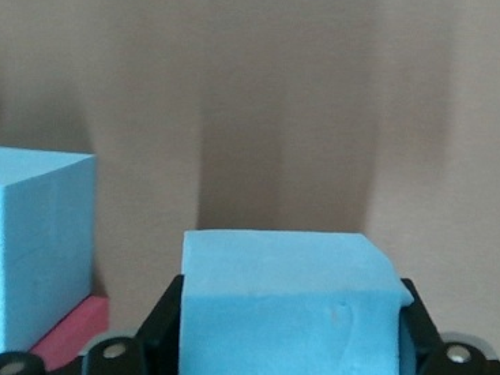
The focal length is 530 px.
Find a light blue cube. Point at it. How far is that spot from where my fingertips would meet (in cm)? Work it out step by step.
Where the fingertips would meet: pixel (294, 321), depth: about 16.4 cm
Light blue cube: pixel (282, 334), depth: about 12.3 cm
Ahead = object depth - fingertip depth = 12.3 - 16.4 = -4.1 cm
Right of the fingertips: about 0.0 cm
Down from the fingertips: about -1.2 cm
Straight-line distance = sqrt(ahead^2 + right^2 + down^2) = sqrt((-4.1)^2 + 0.0^2 + (-1.2)^2) = 4.3 cm
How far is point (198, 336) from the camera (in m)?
0.118
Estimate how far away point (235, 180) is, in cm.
21.5
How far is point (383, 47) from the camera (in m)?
0.210
